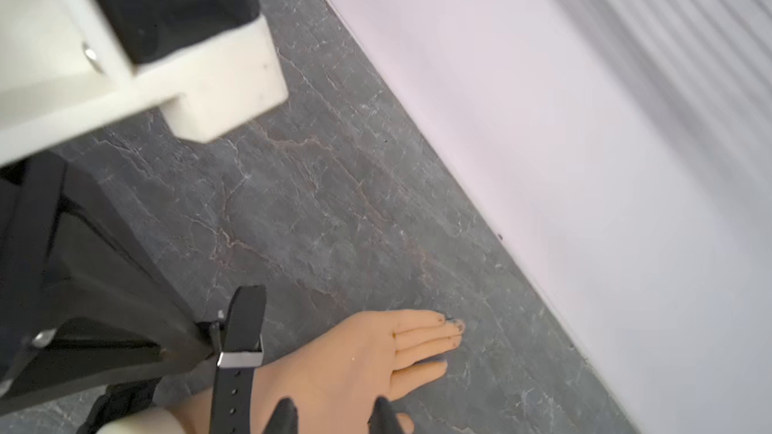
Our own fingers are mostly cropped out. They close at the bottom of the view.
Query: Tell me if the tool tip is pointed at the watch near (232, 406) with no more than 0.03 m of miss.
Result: no
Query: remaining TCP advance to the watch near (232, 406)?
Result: Close to 34 mm.
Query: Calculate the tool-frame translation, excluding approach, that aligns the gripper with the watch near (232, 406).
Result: You'd move 37 mm to the left and 39 mm down.
